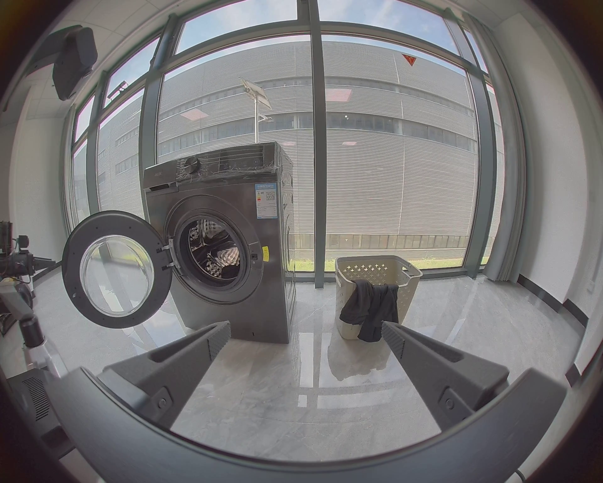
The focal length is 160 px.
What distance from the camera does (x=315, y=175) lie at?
3.104ft

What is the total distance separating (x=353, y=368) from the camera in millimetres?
567

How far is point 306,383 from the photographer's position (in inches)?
20.37

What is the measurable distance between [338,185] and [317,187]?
7.72 inches

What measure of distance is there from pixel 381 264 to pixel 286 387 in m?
0.76

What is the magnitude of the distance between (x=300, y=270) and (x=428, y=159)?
1.33 m

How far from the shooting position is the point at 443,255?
1193mm

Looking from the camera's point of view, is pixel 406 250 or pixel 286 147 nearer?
pixel 286 147

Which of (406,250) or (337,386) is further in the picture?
(406,250)

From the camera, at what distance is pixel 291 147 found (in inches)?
39.98

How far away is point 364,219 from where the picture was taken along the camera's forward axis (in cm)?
114.2

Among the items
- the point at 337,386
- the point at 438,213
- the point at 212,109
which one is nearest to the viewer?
the point at 337,386

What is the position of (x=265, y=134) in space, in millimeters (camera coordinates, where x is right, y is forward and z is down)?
(-252, 993, -742)

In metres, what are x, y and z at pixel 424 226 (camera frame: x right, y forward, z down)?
(0.994, 1.127, -0.116)

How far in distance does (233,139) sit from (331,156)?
709 mm

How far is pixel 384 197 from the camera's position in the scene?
108.0 cm

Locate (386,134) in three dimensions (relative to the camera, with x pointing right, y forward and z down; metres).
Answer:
(0.586, 0.931, -0.739)

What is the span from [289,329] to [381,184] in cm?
107.5

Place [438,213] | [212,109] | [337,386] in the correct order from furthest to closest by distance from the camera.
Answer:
1. [438,213]
2. [212,109]
3. [337,386]

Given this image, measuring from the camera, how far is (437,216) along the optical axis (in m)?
1.09

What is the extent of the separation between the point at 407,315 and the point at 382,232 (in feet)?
2.04

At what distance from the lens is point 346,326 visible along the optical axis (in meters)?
0.69

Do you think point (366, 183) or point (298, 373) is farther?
point (366, 183)
